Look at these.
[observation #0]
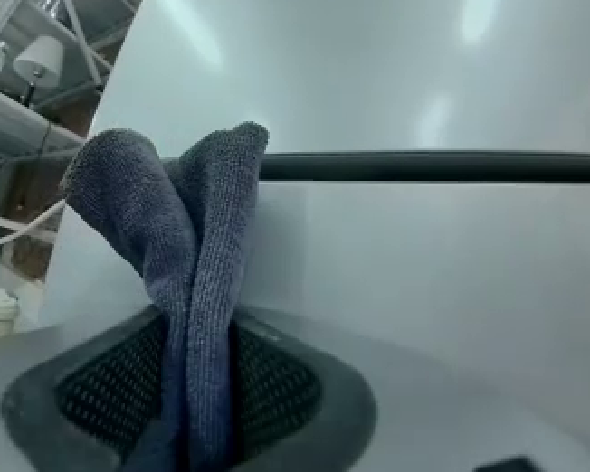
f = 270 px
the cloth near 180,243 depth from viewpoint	93 millimeters
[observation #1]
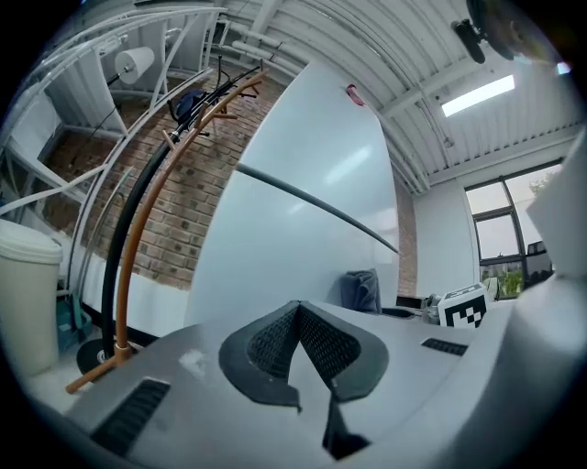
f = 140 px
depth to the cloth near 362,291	197 millimeters
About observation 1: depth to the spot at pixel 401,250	1745 millimeters
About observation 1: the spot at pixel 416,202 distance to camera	2422 millimeters
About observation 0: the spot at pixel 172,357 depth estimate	90 millimeters
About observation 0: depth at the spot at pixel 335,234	120 millimeters
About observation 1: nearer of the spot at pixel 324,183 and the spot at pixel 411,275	the spot at pixel 324,183
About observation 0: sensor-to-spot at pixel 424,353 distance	108 millimeters
